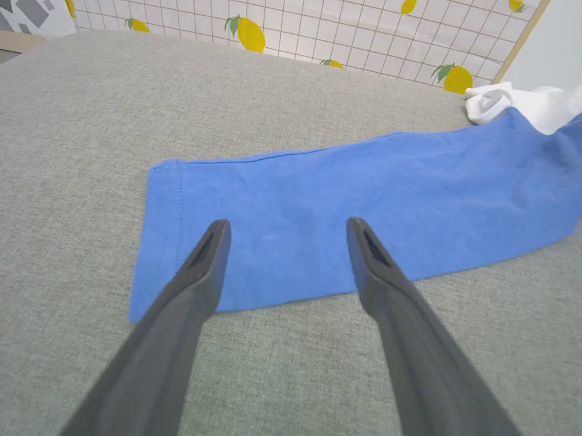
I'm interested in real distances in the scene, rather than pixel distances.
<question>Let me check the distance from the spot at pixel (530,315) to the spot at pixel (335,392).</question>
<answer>12.1 centimeters.</answer>
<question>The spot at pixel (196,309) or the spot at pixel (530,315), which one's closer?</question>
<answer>The spot at pixel (196,309).</answer>
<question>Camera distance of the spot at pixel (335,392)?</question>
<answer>13.2 centimeters.</answer>
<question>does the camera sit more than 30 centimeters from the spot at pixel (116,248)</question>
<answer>No.</answer>
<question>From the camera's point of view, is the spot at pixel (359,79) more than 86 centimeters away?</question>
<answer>No.</answer>
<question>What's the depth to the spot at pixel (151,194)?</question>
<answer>17.8 centimeters.</answer>
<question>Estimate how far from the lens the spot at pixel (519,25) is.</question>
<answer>69.3 centimeters.</answer>
